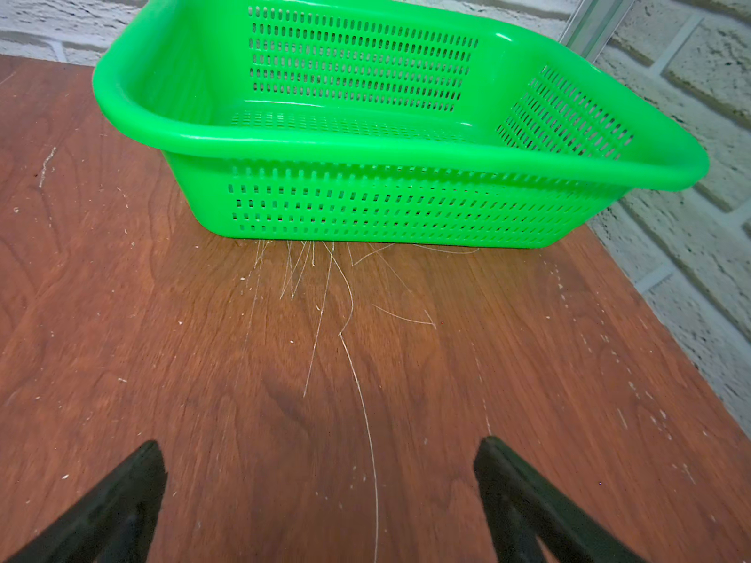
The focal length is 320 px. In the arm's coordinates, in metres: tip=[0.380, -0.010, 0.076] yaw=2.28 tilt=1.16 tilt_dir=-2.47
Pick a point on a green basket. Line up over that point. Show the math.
Green basket: at (374, 146)
Going straight down, the gripper lands at: (316, 494)
Error right in the picture ≈ 0.019 m
Error up in the picture ≈ 0.128 m
Picture right, in the arm's axes = (cos(yaw), sin(yaw)) = (cos(2.28), sin(2.28)) = (-0.651, 0.759)
Picture up, in the arm's axes = (-sin(yaw), cos(yaw)) = (-0.759, -0.651)
Move = error right × picture right + error up × picture up = 0.019 × (-0.651, 0.759) + 0.128 × (-0.759, -0.651) = (-0.110, -0.069) m
Goal = tip + move = (0.380, -0.010) + (-0.110, -0.069) = (0.270, -0.079) m
Length of the move = √((-0.110)² + (-0.069)²) = 0.130 m
Already lined up (within 0.02 m)? 0.130 ≥ 0.02, so no
